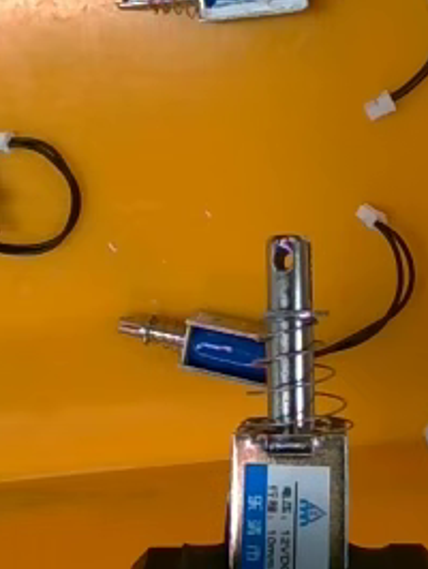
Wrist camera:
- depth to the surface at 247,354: 25.8 cm.
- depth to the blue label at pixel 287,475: 10.2 cm.
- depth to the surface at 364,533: 24.4 cm.
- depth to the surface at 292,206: 25.3 cm.
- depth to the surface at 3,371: 28.5 cm.
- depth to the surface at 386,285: 25.8 cm.
